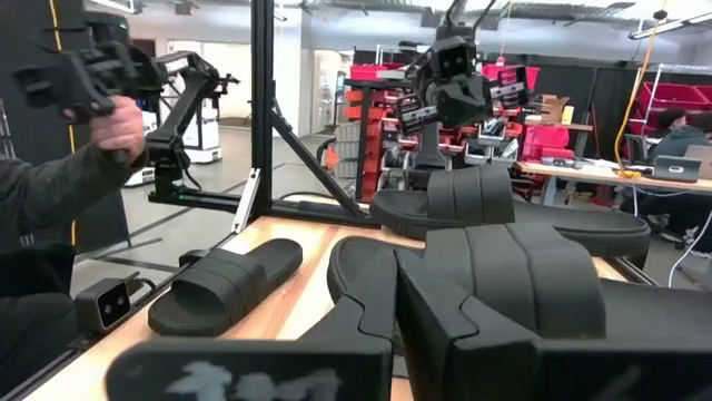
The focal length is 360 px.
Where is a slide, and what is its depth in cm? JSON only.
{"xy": [465, 199], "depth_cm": 33.4}
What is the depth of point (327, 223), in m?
0.793
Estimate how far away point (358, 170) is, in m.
2.660
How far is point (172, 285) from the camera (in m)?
0.455
